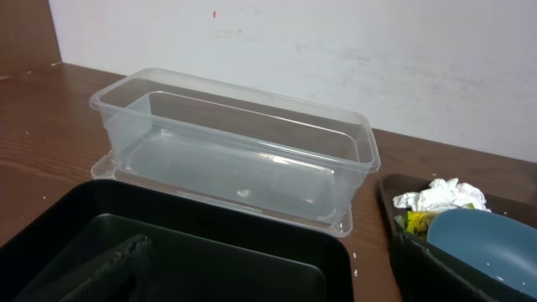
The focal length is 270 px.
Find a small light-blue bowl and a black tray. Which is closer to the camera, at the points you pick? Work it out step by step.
Small light-blue bowl: pixel (480, 236), depth ≈ 32.1 cm
Black tray: pixel (233, 256), depth ≈ 27.7 cm
Compare the depths: 27.7 < 32.1
Closer: black tray
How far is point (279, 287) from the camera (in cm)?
25.6
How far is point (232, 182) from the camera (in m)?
0.323
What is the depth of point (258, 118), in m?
0.399
